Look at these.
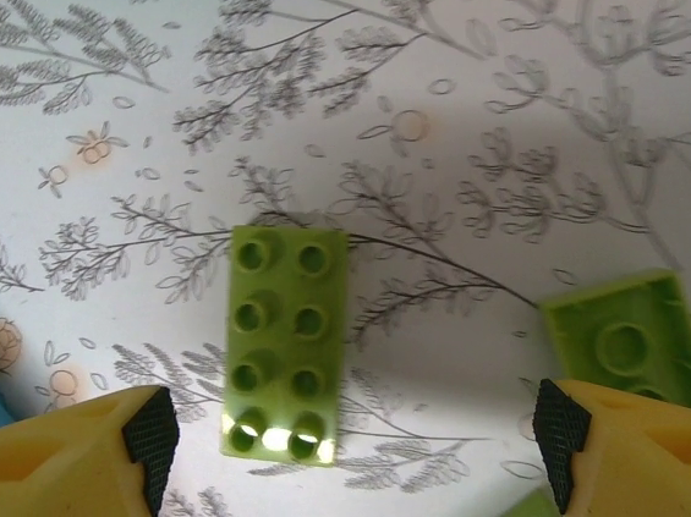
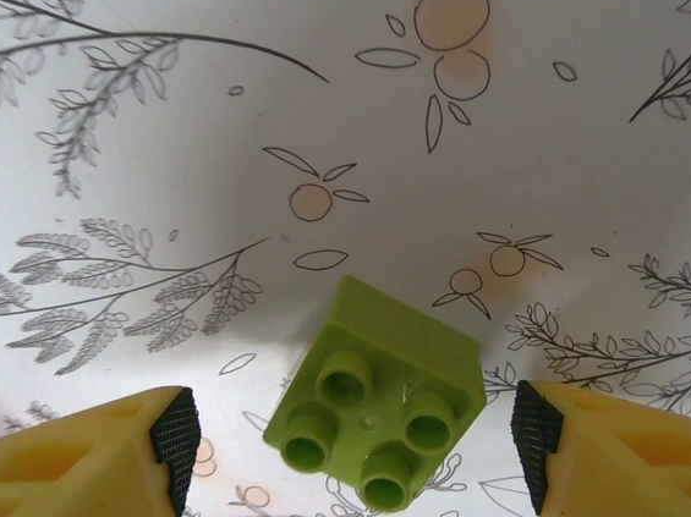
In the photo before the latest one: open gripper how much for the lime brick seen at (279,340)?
The true width of the lime brick seen at (279,340) is 30 mm.
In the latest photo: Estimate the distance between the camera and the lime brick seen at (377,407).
Measured from the camera, the lime brick seen at (377,407) is 86 mm away.
